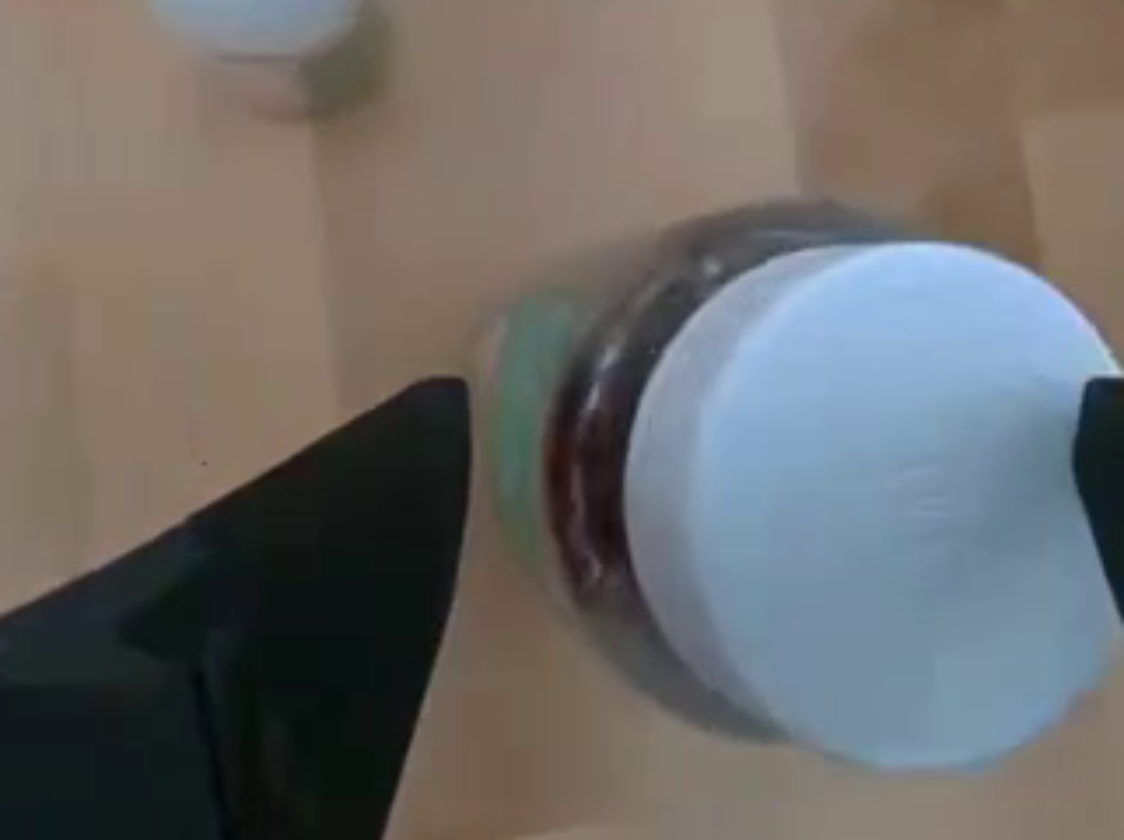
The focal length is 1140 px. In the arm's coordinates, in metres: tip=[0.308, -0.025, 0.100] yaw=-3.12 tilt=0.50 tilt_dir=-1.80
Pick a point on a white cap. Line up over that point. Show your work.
White cap: at (1041, 449)
Going straight down, the gripper lands at: (760, 452)
Gap right in the image ≈ 0.024 m
Gap up in the image ≈ 0.000 m
Image right, in the arm's axes = (cos(yaw), sin(yaw)) = (cos(-3.12), sin(-3.12)) = (-1.000, -0.022)
Image up, in the arm's axes = (-sin(yaw), cos(yaw)) = (0.022, -1.000)
Move = gap right × image right + gap up × image up = 0.024 × (-1.000, -0.022) + 0.000 × (0.022, -1.000) = (-0.024, -0.001) m
New position = tip + move = (0.308, -0.025) + (-0.024, -0.001) = (0.284, -0.026) m
Distance to move = √((-0.024)² + (-0.001)²) = 0.024 m
Lined up to begin with (within 0.02 m)? 0.024 ≥ 0.02, so no
